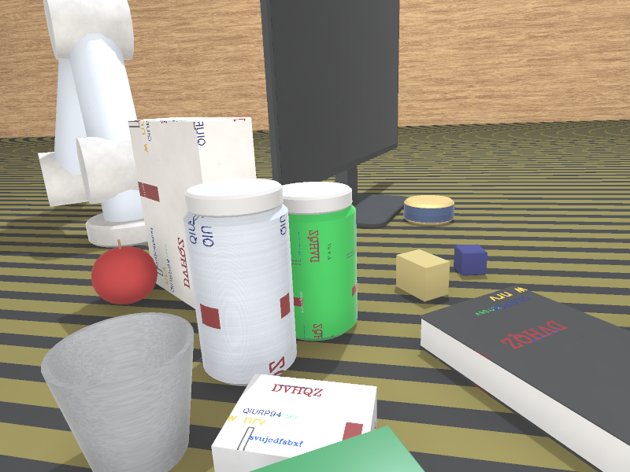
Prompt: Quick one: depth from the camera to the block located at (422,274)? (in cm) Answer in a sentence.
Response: It's about 45.8 cm away.

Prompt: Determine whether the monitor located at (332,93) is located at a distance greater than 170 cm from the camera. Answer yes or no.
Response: no

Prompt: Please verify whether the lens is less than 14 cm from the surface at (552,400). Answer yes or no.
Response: no

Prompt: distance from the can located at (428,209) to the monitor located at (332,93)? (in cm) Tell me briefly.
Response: Around 24.4 cm.

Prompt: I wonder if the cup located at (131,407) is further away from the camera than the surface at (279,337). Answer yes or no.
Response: no

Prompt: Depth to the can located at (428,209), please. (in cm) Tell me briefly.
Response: Around 72.2 cm.

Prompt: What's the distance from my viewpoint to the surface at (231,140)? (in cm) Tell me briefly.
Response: 40.0 cm.

